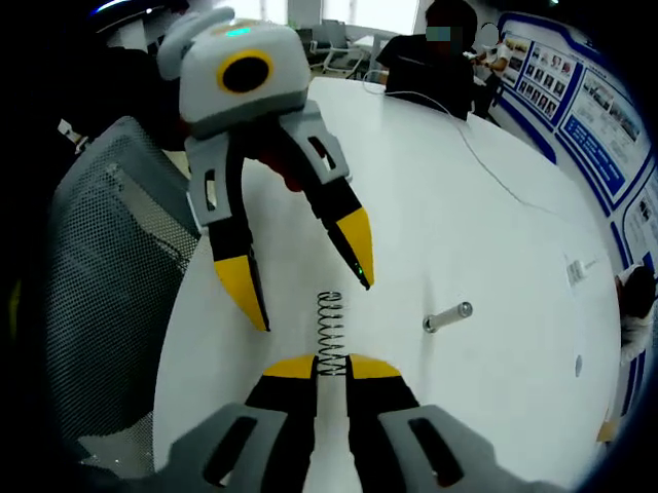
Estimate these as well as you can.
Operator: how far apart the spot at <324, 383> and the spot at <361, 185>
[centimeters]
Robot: Best guess: 21.6 centimeters.
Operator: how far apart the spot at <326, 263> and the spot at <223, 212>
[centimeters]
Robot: Best guess: 11.0 centimeters.
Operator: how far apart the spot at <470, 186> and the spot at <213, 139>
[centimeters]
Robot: Best guess: 33.4 centimeters.
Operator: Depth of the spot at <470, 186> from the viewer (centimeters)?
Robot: 27.4 centimeters or so.
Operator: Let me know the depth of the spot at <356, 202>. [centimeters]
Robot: It's 13.4 centimeters away.
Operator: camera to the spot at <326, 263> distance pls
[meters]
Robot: Around 0.201 meters.
